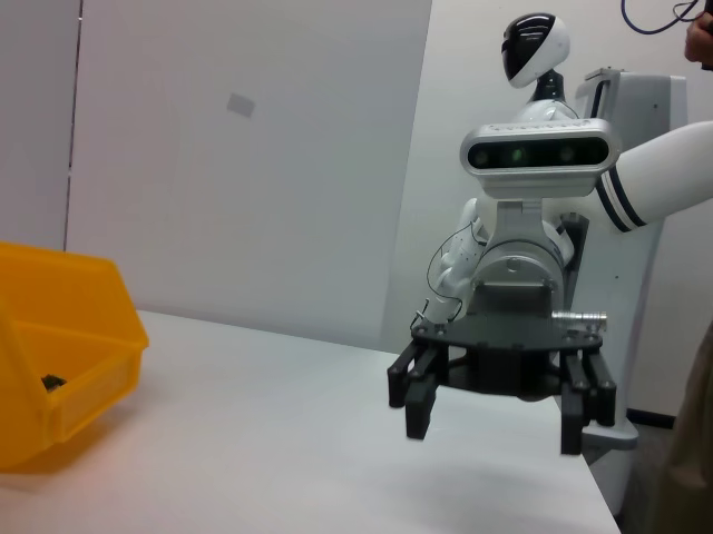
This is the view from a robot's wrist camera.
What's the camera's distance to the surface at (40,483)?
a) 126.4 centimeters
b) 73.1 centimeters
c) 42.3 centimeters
c
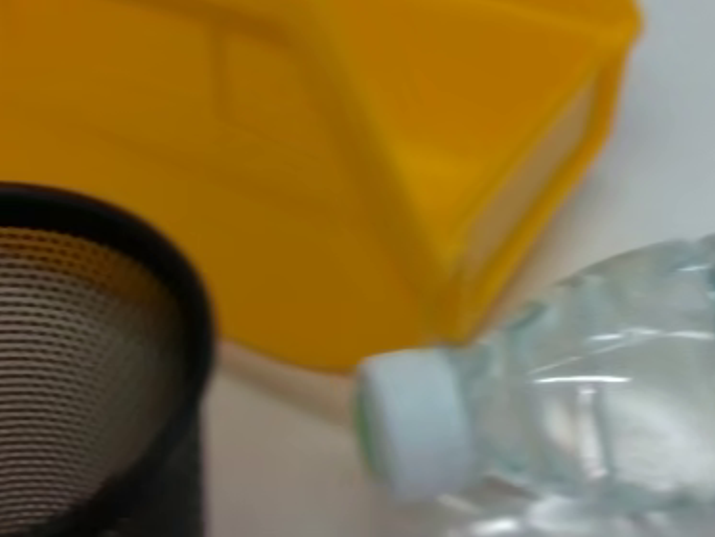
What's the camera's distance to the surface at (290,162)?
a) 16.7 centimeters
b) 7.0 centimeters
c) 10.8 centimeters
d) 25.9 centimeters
d
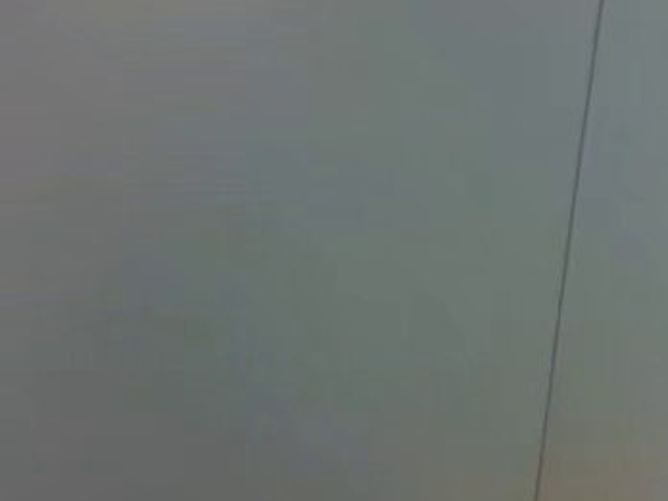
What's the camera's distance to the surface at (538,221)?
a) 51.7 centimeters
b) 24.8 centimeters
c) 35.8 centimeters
a
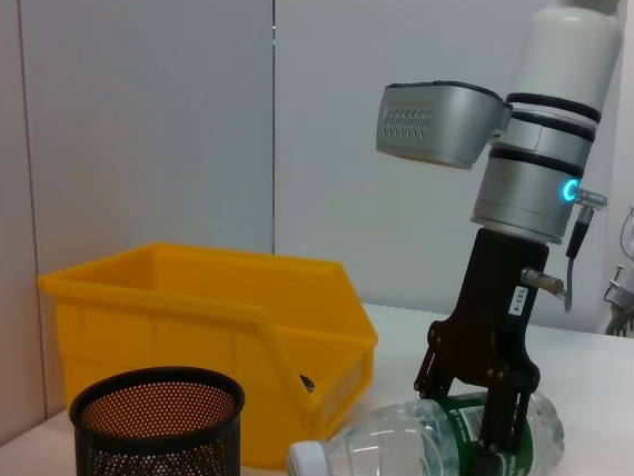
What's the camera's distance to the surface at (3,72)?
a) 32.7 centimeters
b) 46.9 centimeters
b
